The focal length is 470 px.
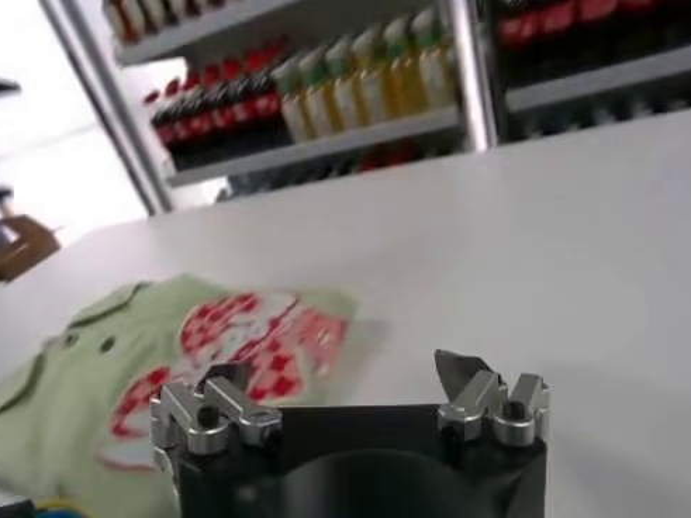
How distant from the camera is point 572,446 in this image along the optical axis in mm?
229

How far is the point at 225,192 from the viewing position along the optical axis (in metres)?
1.622

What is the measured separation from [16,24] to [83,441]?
251.8 centimetres

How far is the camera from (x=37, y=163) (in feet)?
8.186

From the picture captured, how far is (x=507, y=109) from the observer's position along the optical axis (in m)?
1.028

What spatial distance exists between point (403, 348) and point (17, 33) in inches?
102.79

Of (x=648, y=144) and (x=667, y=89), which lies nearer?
(x=648, y=144)

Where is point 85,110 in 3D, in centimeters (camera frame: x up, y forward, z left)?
(72.0, 223.1, 126.5)

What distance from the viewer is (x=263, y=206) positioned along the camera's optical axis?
0.669 m

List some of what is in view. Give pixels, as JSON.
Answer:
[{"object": "shirt", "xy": [162, 366]}]

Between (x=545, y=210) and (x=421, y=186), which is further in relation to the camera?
(x=421, y=186)

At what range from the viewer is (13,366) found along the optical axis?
0.493 meters

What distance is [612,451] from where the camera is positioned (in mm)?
221

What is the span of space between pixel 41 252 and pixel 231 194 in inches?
63.23

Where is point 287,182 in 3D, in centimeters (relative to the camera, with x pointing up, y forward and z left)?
(24.3, 148.7, 18.4)

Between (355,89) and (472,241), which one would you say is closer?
(472,241)

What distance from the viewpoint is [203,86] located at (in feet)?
4.207

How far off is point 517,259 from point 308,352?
7.09 inches
